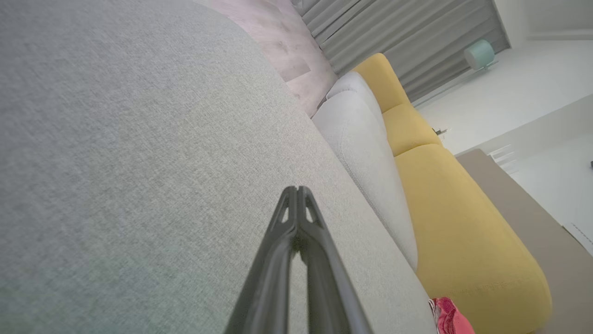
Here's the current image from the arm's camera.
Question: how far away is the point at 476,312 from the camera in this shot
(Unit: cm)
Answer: 69.9 centimeters.

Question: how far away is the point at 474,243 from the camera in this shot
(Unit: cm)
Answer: 78.2 centimeters.

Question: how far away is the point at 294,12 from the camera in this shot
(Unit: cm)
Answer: 288.4 centimeters.

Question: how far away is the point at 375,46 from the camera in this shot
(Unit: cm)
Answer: 311.3 centimeters.

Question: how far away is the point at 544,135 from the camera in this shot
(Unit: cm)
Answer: 150.7 centimeters.

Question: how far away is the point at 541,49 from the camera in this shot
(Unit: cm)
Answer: 220.7 centimeters.

